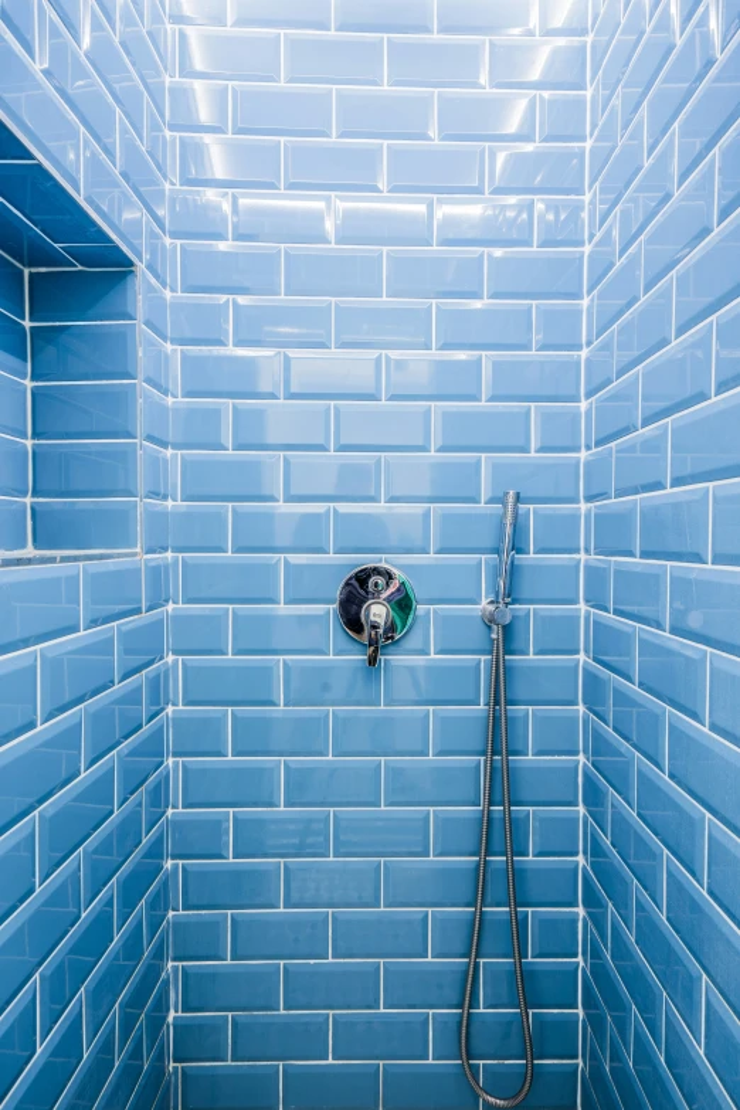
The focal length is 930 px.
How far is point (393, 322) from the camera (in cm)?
145.6
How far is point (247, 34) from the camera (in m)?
1.421
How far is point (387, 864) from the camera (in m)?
1.474
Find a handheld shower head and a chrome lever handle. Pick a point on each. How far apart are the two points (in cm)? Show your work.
Handheld shower head: at (506, 546), depth ≈ 140.2 cm
Chrome lever handle: at (374, 628), depth ≈ 141.0 cm
Gap across the image ≈ 23.5 cm
Depth gap = 141.0 − 140.2 = 0.8 cm
Distance = √(gap across the image² + depth gap²) = √(23.5² + 0.8²) = 23.5 cm
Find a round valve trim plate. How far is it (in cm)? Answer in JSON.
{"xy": [376, 591], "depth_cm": 143.4}
